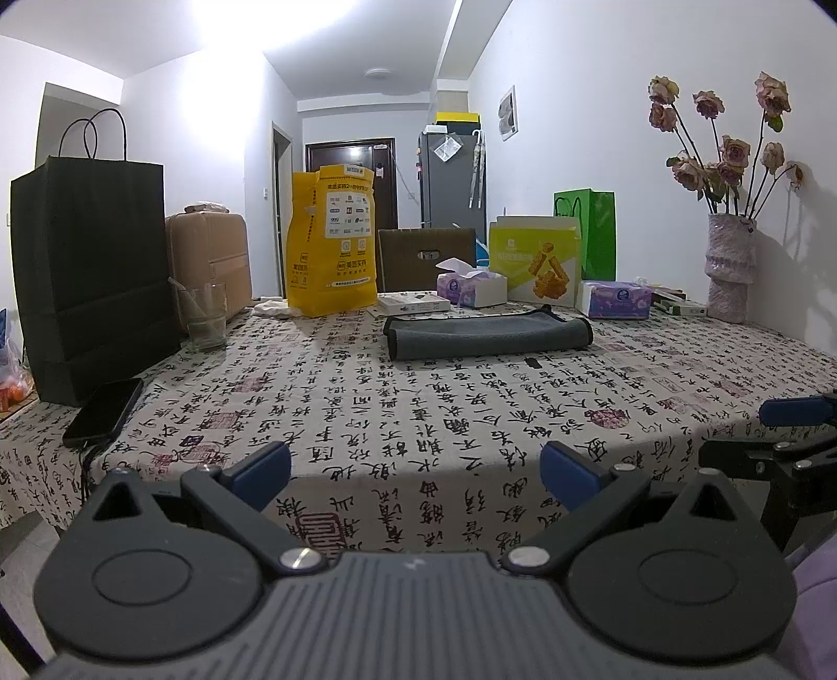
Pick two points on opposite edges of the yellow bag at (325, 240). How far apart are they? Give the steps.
Actual span ≈ 18.7 cm
Edges: (287, 241), (374, 239)
Apparent span = sqrt((374 - 287)^2 + (241 - 239)^2) = 87 px
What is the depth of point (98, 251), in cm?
38.3
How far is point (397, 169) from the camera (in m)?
4.744
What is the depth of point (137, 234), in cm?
46.3
